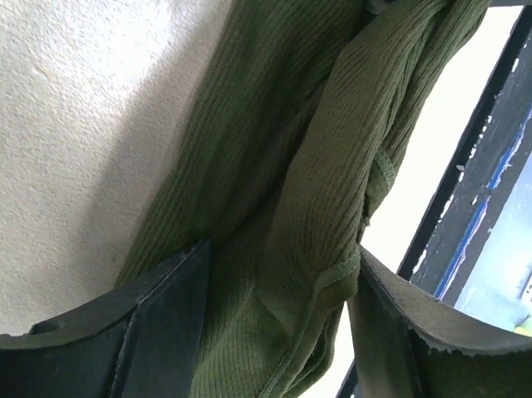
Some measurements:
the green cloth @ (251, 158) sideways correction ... 0.9 centimetres to the left
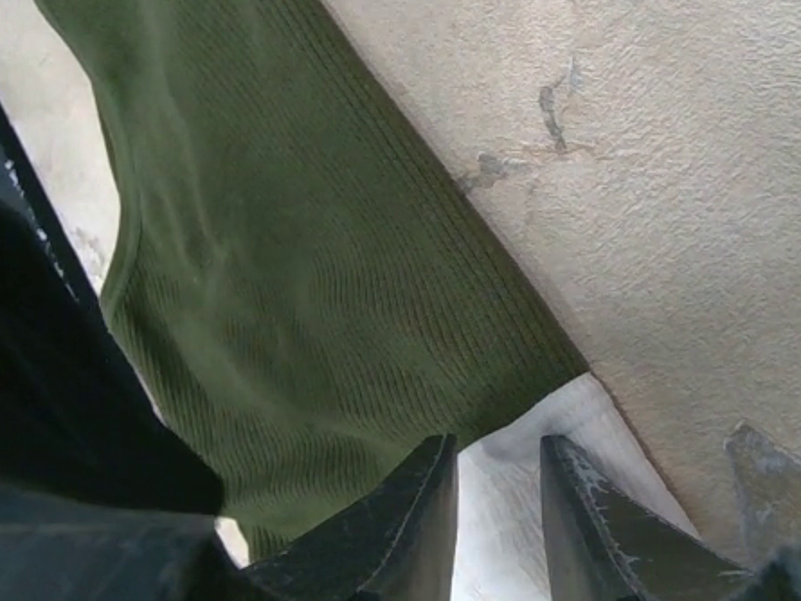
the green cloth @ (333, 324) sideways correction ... 3.9 centimetres to the left
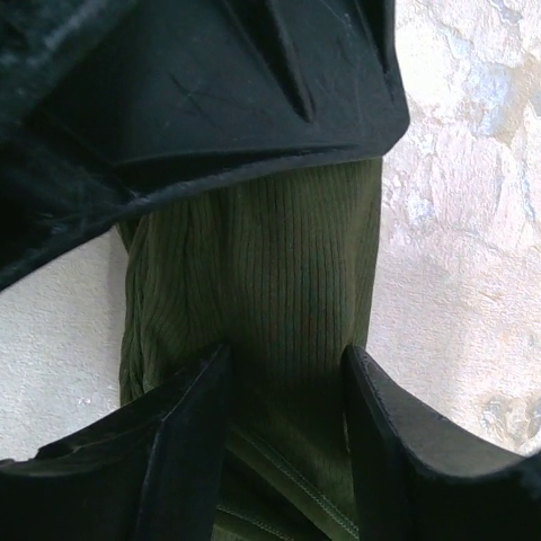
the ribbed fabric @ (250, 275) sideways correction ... 0.9 centimetres to the left
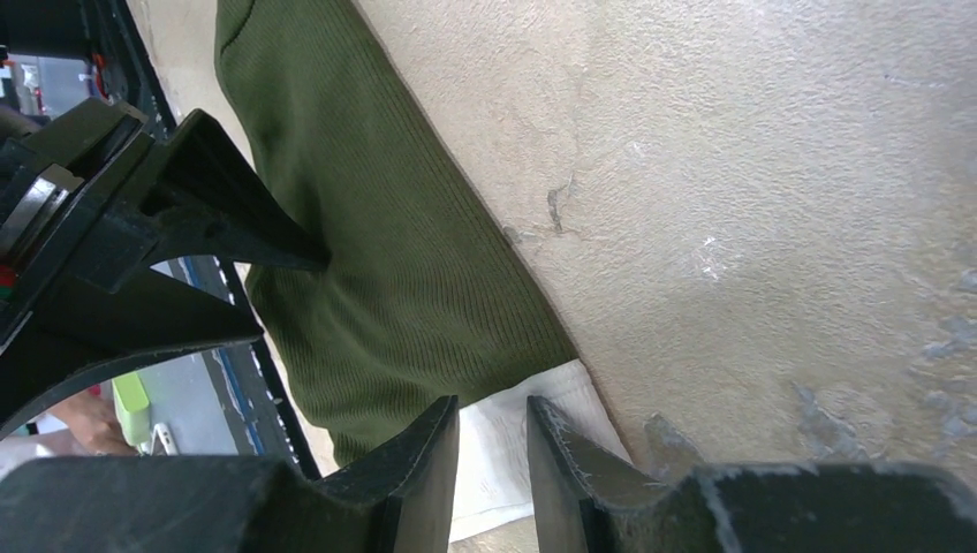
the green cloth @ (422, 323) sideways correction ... 2.4 centimetres to the left
